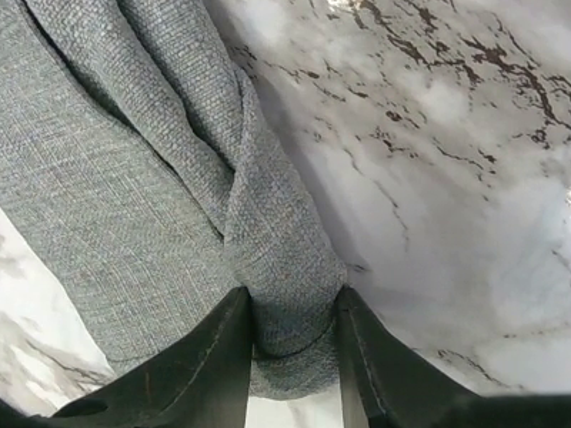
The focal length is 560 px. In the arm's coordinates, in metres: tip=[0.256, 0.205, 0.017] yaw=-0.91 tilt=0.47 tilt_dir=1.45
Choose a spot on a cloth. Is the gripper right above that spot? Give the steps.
Cloth: at (33, 9)
Going straight down, the gripper lands at: (295, 300)
Gap right in the image ≈ -0.055 m
Gap up in the image ≈ 0.073 m
Image right, in the arm's axes = (cos(yaw), sin(yaw)) = (cos(-0.91), sin(-0.91)) = (0.614, -0.790)
Image up, in the arm's axes = (-sin(yaw), cos(yaw)) = (0.790, 0.614)
Move = gap right · image right + gap up · image up = -0.055 · (0.614, -0.790) + 0.073 · (0.790, 0.614) = (0.024, 0.088) m
New position = tip + move = (0.256, 0.205) + (0.024, 0.088) = (0.280, 0.293) m
Length of the move = √(0.024² + 0.088²) = 0.091 m
Lined up (within 0.02 m)? 0.091 ≥ 0.02, so no
